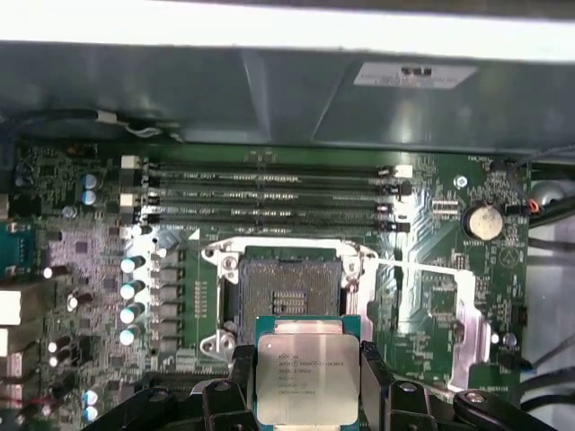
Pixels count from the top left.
The spot at (516,158) lies at a distance from the round coin battery located at (487,223) of about 4.1 centimeters.
The distance separating the flat square cpu located at (308,377) and the spot at (244,368) is roughly 3.1 centimeters.
Of the flat square cpu located at (308,377) and the square black-framed socket located at (285,288), the one nearer the lens is the flat square cpu.
The distance from the camera to the spot at (78,263) is 20.6 centimeters.
Going straight from the spot at (196,352) to the square black-framed socket located at (285,288) covers 6.5 centimeters.
The actual distance between the spot at (270,213) and the spot at (93,257) is close to 10.6 centimeters.
The distance of the spot at (78,263) from the spot at (263,321) is about 12.6 centimeters.
